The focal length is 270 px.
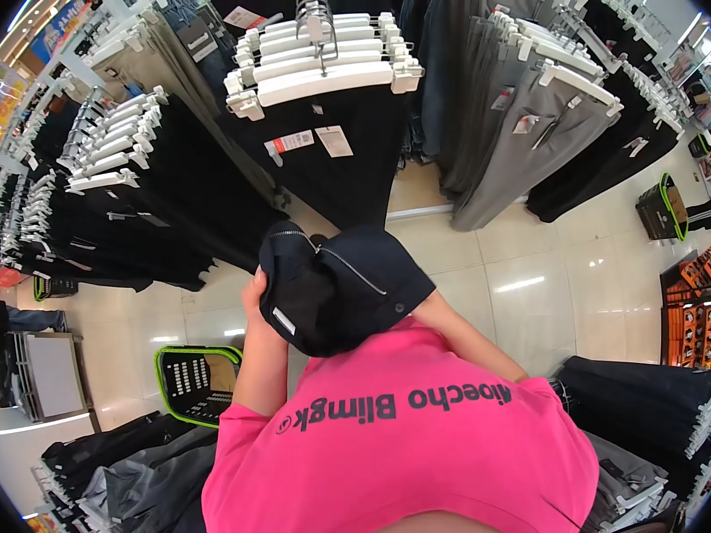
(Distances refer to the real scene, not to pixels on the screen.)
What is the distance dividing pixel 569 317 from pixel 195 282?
2.433 metres

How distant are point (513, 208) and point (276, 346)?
1.593 meters

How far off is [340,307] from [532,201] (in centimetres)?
155.8

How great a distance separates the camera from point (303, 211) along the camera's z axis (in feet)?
5.231

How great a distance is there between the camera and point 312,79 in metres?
0.316

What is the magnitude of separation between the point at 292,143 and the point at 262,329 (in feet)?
1.151

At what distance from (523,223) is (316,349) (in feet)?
5.088

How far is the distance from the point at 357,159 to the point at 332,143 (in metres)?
0.078

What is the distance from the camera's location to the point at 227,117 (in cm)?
37.6

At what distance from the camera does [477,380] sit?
0.814ft

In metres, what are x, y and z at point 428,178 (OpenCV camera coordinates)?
(0.408, -0.493, 1.447)

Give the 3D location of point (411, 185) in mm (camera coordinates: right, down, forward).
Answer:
(325, -465, 1514)

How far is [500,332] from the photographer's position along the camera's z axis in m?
1.363

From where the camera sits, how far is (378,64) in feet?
1.068

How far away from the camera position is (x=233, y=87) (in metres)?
0.322

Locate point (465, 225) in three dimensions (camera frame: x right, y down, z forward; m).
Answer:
(0.546, -0.202, 1.272)

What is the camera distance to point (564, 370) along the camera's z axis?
1.243 meters

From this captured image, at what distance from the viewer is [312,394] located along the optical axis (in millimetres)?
263
